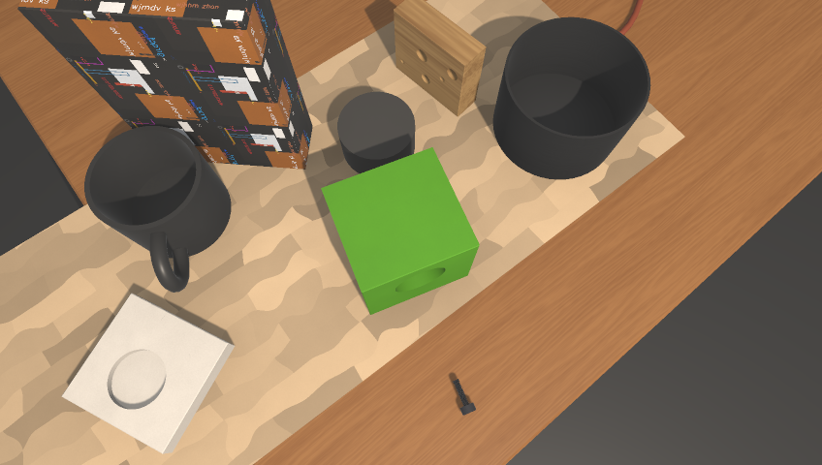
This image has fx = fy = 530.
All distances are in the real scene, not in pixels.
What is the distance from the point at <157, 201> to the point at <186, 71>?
0.13 m.
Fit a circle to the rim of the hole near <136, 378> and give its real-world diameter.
0.04 m.
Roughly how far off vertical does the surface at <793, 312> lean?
90°.
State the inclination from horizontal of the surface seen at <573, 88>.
0°.
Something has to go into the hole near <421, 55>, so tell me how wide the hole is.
0.01 m.
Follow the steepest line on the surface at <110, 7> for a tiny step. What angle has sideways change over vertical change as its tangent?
89°.
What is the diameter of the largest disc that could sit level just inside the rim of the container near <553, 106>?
0.09 m.
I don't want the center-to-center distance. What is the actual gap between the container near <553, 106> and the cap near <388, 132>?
0.06 m.
